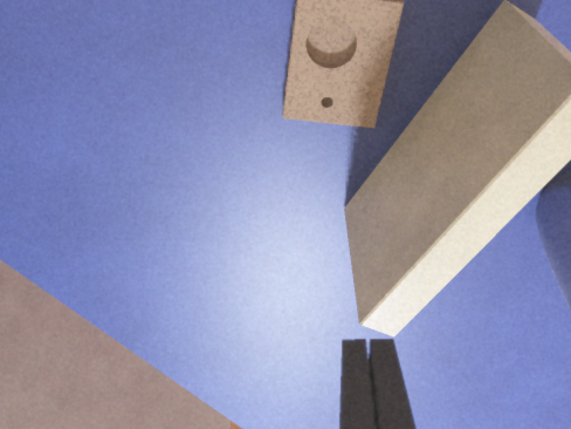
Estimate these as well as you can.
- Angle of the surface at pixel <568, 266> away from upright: 2 degrees
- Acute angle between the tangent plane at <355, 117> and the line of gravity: 90 degrees
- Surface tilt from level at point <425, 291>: 0 degrees
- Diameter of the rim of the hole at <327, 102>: 0.5 centimetres
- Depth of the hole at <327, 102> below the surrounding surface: 0.4 centimetres
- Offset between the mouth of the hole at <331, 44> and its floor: 0.5 centimetres
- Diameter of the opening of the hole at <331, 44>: 2.2 centimetres
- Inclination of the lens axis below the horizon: 51 degrees
